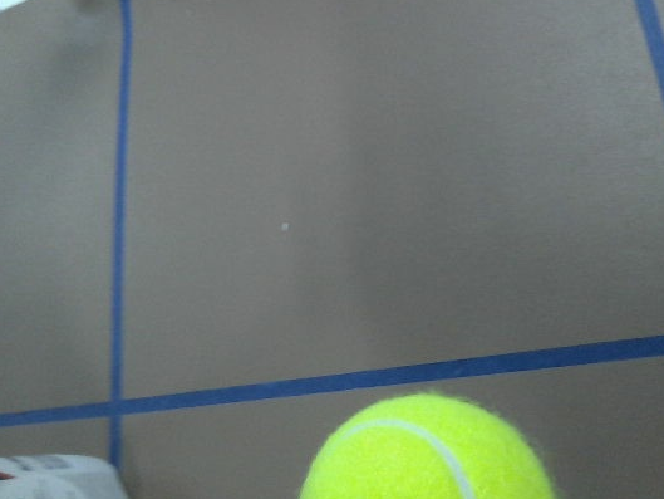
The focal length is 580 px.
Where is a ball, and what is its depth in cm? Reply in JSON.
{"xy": [424, 458], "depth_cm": 12.7}
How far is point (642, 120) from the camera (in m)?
0.344
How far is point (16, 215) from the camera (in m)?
0.562
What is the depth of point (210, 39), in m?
0.513
